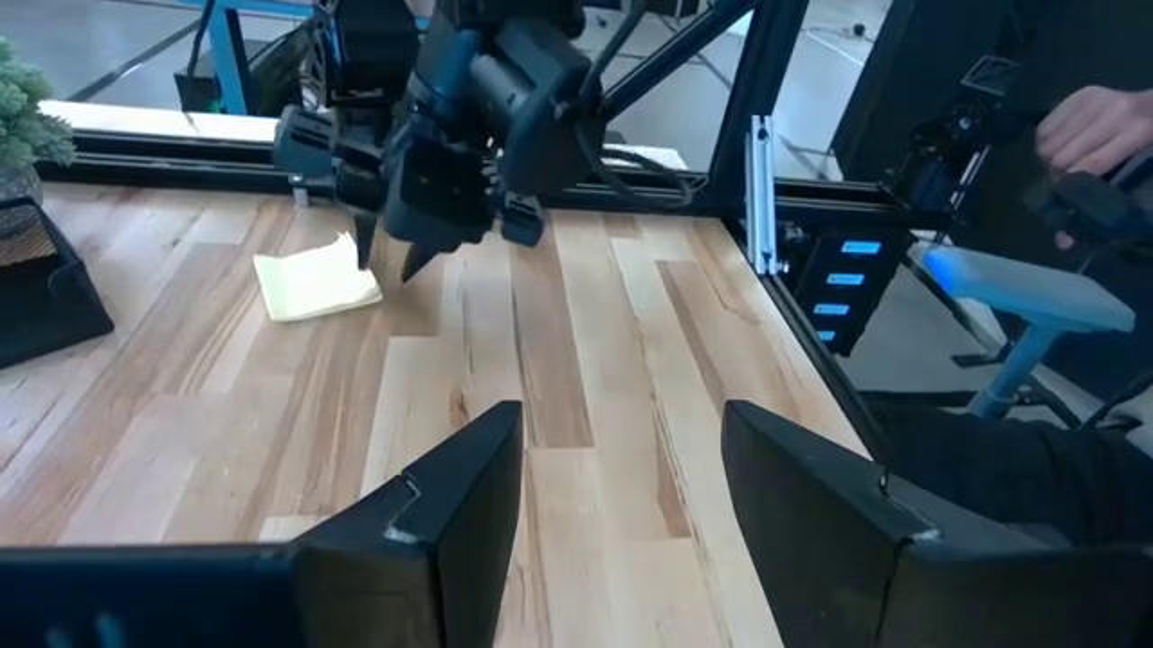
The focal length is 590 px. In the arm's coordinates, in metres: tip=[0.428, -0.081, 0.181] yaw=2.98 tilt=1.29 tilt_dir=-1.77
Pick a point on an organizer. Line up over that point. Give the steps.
Organizer: at (54, 315)
Where the gripper would land: below the picture
Error right in the picture ≈ -0.338 m
Error up in the picture ≈ 0.233 m
Picture right, in the arm's axes = (cos(yaw), sin(yaw)) = (cos(2.98), sin(2.98)) = (-0.987, 0.161)
Picture up, in the arm's axes = (-sin(yaw), cos(yaw)) = (-0.161, -0.987)
Move = error right × picture right + error up × picture up = -0.338 × (-0.987, 0.161) + 0.233 × (-0.161, -0.987) = (0.296, -0.284) m
Goal = tip + move = (0.428, -0.081) + (0.296, -0.284) = (0.724, -0.365) m
Distance to move = √(0.296² + (-0.284)²) = 0.410 m
Lined up to begin with (within 0.02 m)? 0.410 ≥ 0.02, so no
